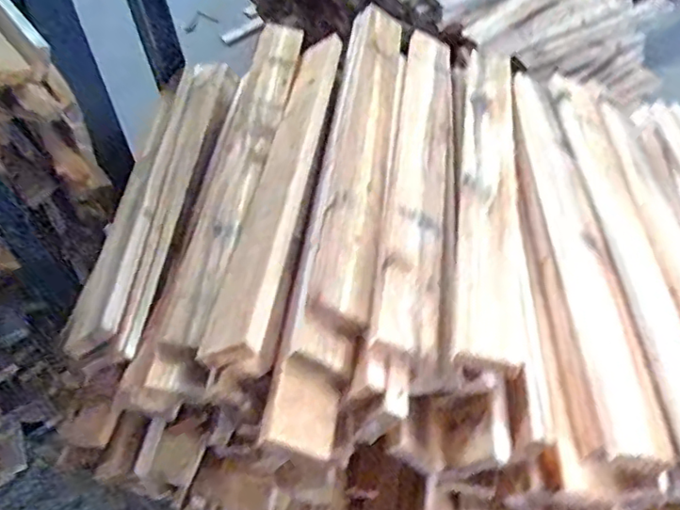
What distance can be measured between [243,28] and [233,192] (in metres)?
1.745

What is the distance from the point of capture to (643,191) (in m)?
0.698

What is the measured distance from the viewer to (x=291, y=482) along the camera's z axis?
564 millimetres

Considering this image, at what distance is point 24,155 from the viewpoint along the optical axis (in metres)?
0.693

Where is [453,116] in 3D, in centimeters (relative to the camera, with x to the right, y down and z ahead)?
(13.3, -16.3, 73.5)

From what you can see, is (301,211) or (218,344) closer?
(218,344)

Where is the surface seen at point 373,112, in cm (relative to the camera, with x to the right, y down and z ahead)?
(3.8, -16.3, 71.5)

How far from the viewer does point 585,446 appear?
0.476m

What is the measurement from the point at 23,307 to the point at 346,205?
20.44 inches

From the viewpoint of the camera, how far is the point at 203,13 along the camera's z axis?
223.1 centimetres

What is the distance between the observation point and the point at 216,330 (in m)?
0.494

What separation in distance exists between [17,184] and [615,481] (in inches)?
26.92

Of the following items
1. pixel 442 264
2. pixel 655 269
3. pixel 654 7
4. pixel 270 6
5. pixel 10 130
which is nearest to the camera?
pixel 442 264

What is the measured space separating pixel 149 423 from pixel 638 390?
425 millimetres

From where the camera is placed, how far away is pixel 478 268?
1.785ft

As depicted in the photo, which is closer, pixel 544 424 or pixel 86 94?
pixel 544 424

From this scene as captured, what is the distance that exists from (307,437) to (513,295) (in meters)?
0.217

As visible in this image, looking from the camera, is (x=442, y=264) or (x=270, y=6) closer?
(x=442, y=264)

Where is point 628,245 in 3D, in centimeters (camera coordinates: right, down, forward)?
(29.4, -1.0, 63.9)

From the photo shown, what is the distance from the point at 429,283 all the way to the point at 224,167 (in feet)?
0.857

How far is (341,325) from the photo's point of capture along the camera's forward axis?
49.3 cm

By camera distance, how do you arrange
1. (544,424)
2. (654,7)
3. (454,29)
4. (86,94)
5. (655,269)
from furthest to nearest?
(654,7) → (454,29) → (86,94) → (655,269) → (544,424)

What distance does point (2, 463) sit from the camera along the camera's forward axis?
0.960 metres
